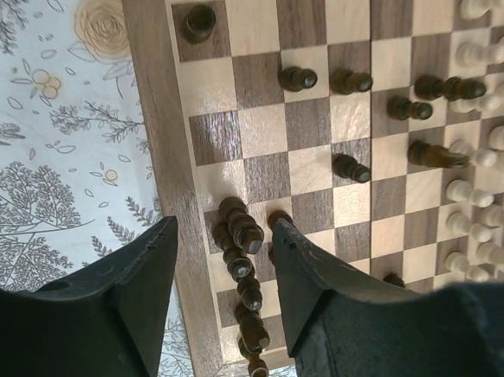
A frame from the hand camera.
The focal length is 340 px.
Someone directly behind the camera, looking where it looks, wants to face the pale pawn at 458,223. Should they turn right or left?
Answer: right
With the camera held level facing north, which way from centre lies the pale pawn at 458,223, east or west?
Answer: east
